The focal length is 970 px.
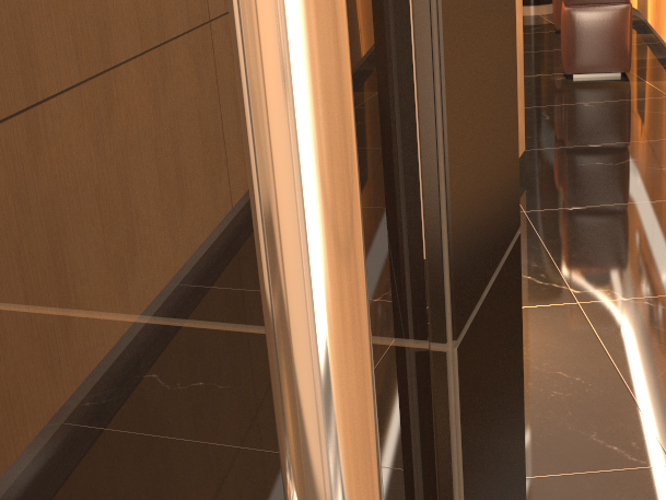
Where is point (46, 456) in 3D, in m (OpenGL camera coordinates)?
(-0.07, -0.05, -0.24)

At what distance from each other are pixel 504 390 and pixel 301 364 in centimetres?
122

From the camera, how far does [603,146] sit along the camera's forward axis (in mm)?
5189

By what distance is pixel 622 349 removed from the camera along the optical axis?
119 inches

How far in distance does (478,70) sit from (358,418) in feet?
3.17

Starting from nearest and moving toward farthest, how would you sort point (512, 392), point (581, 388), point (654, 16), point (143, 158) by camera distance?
1. point (143, 158)
2. point (512, 392)
3. point (581, 388)
4. point (654, 16)

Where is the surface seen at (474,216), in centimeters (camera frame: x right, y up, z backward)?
(17, 4, -116)

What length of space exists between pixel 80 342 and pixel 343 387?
0.25 feet

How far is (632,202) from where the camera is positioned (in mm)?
4293

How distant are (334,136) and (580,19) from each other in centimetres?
690

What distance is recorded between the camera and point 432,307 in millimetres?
1099

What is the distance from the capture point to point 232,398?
1.25 feet

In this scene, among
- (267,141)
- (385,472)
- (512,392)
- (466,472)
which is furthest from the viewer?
(512,392)

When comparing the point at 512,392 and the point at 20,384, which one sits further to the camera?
the point at 512,392

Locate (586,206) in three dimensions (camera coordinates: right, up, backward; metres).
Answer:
(1.14, 0.20, -4.30)

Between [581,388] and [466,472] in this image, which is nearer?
[466,472]

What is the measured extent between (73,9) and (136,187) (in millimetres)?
59

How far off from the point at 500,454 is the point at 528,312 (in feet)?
6.54

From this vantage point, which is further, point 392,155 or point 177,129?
point 392,155

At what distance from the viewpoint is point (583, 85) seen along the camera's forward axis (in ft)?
21.8

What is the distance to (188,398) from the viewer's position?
333 mm

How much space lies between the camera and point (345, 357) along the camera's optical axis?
220 millimetres

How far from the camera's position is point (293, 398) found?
0.73 feet
